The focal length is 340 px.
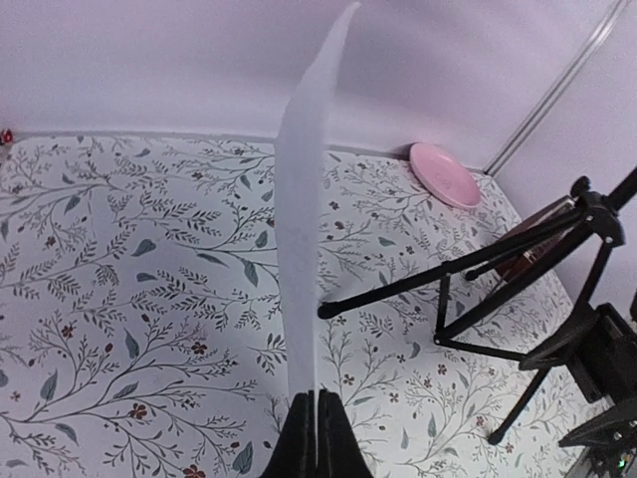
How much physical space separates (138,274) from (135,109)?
27.6 centimetres

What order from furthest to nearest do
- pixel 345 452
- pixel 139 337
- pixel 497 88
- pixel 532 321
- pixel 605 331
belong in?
pixel 497 88
pixel 532 321
pixel 139 337
pixel 605 331
pixel 345 452

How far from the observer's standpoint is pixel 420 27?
0.502 m

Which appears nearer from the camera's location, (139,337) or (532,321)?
(139,337)

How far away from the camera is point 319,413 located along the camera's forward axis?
8.4 cm

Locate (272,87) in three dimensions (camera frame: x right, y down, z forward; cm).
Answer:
(-7.1, -24.0, 51.4)

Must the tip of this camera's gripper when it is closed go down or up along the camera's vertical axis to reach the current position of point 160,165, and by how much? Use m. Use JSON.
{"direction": "up", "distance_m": 0.150}

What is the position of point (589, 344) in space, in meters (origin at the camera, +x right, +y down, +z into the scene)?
(0.245, 0.098, 0.224)

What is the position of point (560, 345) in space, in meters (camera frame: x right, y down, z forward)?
(0.194, 0.087, 0.210)

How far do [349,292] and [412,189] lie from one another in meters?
0.315

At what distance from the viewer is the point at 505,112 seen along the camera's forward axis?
2.452 feet

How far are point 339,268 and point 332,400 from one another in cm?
37.4

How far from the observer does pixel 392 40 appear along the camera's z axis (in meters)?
0.510

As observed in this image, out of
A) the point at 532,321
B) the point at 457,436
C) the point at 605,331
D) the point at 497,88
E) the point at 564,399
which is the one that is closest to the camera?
the point at 605,331

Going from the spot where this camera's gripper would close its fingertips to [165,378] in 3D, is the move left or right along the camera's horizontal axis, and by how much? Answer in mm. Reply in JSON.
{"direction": "left", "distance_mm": 144}

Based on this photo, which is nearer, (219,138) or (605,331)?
(605,331)

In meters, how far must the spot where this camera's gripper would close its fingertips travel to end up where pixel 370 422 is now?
0.292

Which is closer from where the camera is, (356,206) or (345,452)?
(345,452)

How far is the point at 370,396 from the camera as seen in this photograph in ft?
1.162

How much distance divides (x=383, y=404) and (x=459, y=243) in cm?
36.9

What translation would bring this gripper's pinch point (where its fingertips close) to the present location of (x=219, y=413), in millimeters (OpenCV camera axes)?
(-92, 119, 190)

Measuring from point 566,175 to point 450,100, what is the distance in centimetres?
40.6

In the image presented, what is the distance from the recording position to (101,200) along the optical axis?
1.215 ft

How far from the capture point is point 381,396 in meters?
0.359

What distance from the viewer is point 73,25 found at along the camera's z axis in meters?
0.310

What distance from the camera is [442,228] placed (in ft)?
2.021

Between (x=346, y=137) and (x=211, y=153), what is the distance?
0.289m
